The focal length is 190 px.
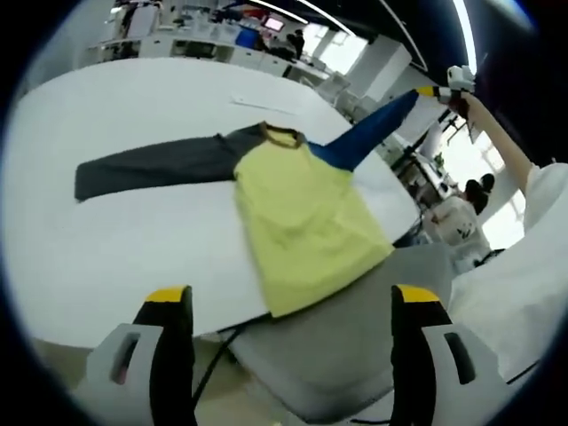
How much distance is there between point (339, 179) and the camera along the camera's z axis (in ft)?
1.604

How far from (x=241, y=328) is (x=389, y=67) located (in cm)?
479.7

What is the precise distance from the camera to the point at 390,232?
48.4cm

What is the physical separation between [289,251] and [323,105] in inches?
41.02

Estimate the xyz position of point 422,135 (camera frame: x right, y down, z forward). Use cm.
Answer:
(75.0, -41.8, 82.1)

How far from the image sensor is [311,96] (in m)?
1.051

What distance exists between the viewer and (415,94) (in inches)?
13.50

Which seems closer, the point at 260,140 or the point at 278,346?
the point at 278,346

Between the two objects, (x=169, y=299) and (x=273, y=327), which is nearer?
(x=169, y=299)

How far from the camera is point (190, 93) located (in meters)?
0.449

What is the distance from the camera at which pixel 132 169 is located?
0.227 m

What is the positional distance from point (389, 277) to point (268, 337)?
0.954ft

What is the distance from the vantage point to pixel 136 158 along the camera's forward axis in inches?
9.52

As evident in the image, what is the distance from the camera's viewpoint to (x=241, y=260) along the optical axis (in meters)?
0.249

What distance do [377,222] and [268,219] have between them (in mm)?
330

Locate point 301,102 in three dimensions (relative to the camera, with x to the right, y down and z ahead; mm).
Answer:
(50, -529, 833)

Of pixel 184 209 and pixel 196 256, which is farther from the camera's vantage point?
pixel 184 209
